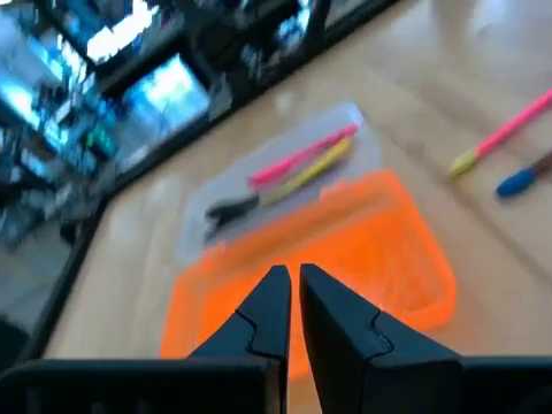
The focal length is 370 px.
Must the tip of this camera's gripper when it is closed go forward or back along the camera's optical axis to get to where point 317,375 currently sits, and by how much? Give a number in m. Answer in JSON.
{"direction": "back", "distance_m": 0.024}

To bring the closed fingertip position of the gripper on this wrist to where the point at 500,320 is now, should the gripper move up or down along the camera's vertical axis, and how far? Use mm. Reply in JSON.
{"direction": "down", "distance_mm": 43}

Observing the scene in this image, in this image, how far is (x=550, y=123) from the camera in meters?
0.291

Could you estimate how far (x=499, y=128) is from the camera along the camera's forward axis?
0.315 metres

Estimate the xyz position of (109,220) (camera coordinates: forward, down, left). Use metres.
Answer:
(0.694, 0.025, 0.318)

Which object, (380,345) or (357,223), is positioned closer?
(380,345)

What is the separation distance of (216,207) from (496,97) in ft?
1.012

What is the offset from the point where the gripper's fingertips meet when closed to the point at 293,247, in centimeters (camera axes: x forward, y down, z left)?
(22.8, 1.7, -1.1)

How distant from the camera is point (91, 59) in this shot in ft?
3.798

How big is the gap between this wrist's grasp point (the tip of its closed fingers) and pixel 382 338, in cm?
4.8

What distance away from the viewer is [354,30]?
2.181 feet

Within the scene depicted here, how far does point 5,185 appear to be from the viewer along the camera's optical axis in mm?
3918

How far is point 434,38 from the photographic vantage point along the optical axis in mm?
490

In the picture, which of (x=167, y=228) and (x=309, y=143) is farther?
(x=167, y=228)

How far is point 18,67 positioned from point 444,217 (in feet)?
16.655

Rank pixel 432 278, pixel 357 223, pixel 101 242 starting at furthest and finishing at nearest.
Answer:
pixel 101 242 → pixel 357 223 → pixel 432 278

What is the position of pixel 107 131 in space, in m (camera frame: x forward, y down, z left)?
(4.300, -0.890, 1.994)

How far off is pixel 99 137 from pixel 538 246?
467.3cm

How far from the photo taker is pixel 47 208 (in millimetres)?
4163

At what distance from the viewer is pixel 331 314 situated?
0.074 meters

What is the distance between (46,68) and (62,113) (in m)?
0.584

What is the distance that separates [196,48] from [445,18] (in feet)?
1.249

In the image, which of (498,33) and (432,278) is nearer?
(432,278)

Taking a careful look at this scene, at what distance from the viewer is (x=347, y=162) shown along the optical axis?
39.7 cm

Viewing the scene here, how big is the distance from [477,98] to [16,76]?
5.020 metres

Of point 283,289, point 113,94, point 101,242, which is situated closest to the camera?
point 283,289

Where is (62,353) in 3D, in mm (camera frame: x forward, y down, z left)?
(440, 181, 263)
